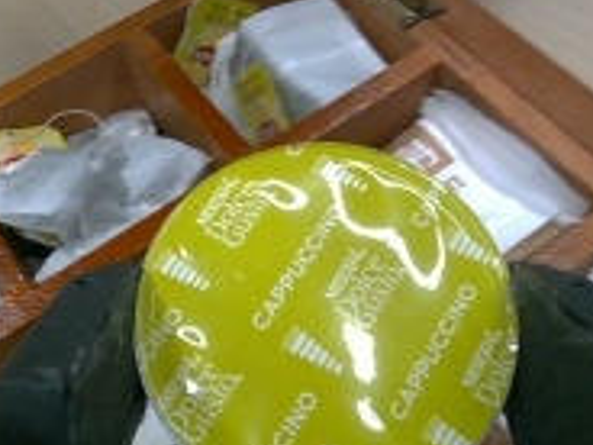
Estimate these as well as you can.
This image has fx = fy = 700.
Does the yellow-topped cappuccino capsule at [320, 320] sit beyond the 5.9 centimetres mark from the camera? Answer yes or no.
yes
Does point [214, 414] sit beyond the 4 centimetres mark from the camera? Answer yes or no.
yes
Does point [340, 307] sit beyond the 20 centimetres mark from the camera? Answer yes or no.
no
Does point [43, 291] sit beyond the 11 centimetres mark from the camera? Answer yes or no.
yes
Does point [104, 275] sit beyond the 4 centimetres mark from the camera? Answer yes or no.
yes
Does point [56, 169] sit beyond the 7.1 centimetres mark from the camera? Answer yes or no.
yes
